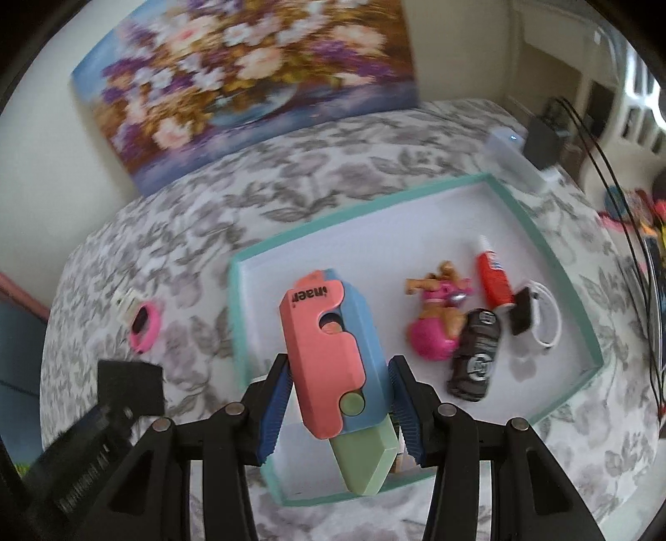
<question>Is the red tube at x=493, y=279 or the black toy car at x=474, y=353 the nearer one?</question>
<answer>Going with the black toy car.</answer>
<question>How far back from the lens is the spot at pixel x=219, y=229? Round it.</question>
<answer>Its depth is about 31 cm.</answer>
<question>Find the depth of the spot at pixel x=508, y=137. Round it.</question>
<answer>Roughly 25 cm.</answer>
<question>What's the camera-distance offset of the spot at pixel x=322, y=475 beyond the spot at pixel x=268, y=416? Round it.</question>
<answer>Around 9 cm, I think.</answer>
